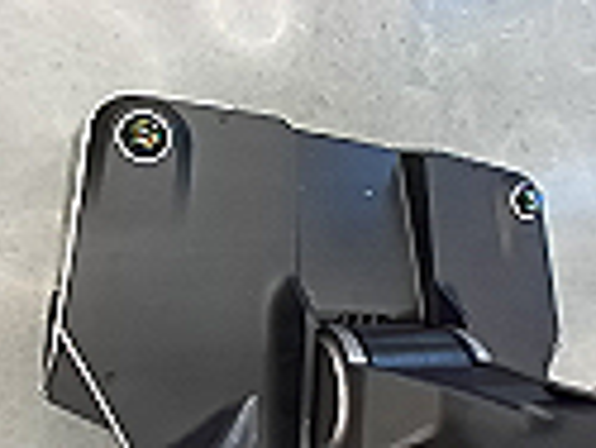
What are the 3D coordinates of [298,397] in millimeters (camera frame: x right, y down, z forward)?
(0, 172, 428)

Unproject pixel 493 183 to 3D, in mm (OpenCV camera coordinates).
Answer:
(293, -61, 637)

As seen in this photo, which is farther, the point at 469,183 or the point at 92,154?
the point at 469,183

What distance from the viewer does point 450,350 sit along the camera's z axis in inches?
17.33

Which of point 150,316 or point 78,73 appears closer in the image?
point 150,316

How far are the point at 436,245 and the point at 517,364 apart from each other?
20.3 cm

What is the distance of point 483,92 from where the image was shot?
1.007 meters

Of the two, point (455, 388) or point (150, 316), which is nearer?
point (455, 388)

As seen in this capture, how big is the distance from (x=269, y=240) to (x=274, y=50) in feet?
1.729

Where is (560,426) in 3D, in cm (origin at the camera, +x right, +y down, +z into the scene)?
(14.2, 11.0, 22.8)

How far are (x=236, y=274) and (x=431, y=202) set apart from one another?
292 millimetres

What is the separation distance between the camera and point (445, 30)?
39.88 inches

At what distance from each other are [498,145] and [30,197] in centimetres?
97.9

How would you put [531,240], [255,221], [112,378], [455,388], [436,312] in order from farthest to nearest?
[531,240]
[436,312]
[255,221]
[112,378]
[455,388]

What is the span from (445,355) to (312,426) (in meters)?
0.150

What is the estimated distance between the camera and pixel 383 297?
0.553 metres

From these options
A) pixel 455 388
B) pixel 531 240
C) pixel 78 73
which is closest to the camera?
pixel 455 388

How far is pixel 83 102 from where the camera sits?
0.738 m

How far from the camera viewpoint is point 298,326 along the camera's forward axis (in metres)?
0.443

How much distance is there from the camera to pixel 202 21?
2.674 feet

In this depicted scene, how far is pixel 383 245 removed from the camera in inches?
22.74

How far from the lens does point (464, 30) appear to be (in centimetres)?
103.0

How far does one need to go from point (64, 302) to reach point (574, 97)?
1248 millimetres
